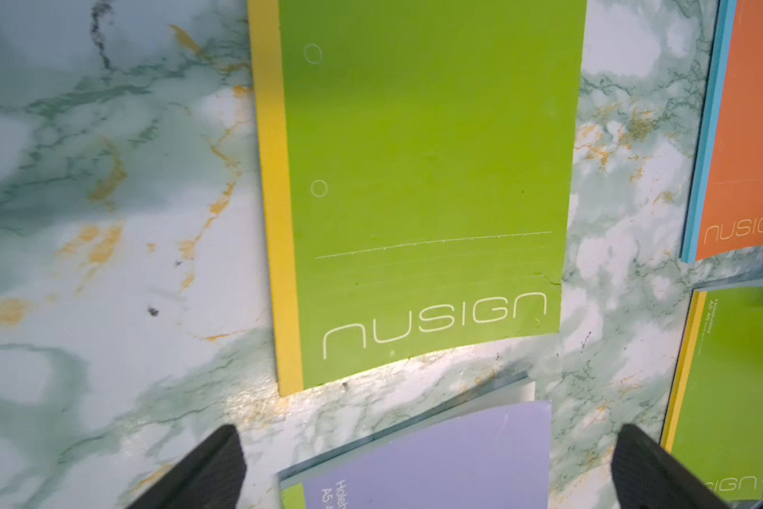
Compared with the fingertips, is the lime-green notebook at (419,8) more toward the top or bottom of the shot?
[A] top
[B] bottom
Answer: A
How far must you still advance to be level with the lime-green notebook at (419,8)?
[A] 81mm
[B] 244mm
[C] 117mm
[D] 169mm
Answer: C
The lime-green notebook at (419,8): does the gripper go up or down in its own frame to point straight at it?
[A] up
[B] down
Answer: A
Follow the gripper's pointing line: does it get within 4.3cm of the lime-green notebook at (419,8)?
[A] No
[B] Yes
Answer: A
